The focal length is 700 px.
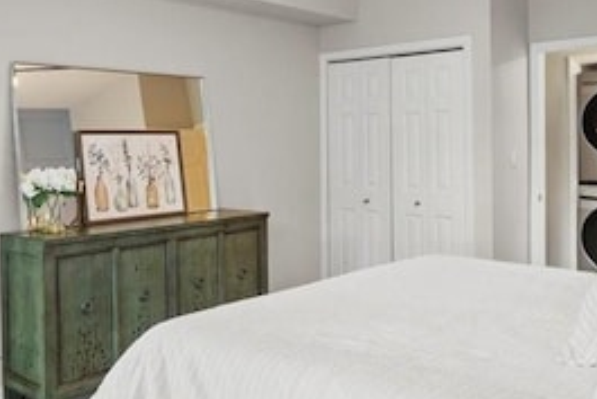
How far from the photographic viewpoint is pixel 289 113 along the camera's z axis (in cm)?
515

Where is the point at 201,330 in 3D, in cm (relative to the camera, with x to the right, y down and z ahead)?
(-28, 36, 197)

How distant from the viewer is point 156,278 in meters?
3.70

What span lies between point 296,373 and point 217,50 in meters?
3.27

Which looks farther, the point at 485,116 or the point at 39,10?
the point at 485,116

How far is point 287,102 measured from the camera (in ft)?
16.8

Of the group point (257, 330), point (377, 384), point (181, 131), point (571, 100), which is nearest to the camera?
point (377, 384)

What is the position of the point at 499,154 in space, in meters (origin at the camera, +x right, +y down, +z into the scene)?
(1.35, -0.32, 4.81)

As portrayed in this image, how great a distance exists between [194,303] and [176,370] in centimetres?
201

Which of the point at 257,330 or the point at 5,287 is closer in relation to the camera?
the point at 257,330

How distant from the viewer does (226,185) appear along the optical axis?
467 cm

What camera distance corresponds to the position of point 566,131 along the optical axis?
17.3ft

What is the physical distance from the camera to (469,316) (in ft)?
7.07

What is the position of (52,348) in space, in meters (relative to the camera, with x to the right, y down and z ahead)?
(-1.15, 0.69, 3.25)

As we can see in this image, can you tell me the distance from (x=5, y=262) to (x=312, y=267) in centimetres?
254

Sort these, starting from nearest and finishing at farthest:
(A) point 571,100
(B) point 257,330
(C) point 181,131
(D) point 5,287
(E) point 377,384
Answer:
1. (E) point 377,384
2. (B) point 257,330
3. (D) point 5,287
4. (C) point 181,131
5. (A) point 571,100

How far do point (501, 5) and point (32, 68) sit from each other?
300 centimetres

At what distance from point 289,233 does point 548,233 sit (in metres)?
1.88

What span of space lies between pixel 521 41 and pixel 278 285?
96.6 inches

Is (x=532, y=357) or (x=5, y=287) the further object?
(x=5, y=287)

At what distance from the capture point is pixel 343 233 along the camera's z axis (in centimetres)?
540

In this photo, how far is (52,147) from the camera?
3.66m

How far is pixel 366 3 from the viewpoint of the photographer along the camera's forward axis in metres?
5.12
